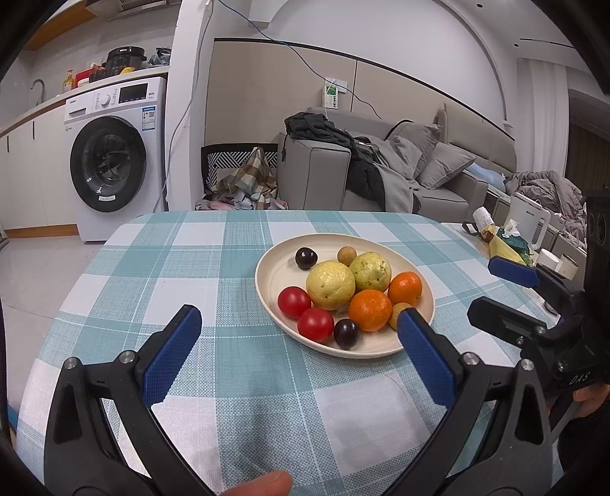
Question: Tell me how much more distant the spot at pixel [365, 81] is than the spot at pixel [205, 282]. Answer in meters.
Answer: 1.173 meters

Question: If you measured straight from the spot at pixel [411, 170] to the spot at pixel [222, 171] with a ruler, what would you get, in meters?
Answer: 1.203 meters

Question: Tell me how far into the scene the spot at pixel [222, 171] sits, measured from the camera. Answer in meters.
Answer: 1.487 meters

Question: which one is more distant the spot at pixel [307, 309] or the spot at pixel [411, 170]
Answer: The spot at pixel [411, 170]

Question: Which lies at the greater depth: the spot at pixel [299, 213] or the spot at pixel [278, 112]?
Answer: The spot at pixel [278, 112]

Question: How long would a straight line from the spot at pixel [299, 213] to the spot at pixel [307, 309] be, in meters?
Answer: 0.282 meters

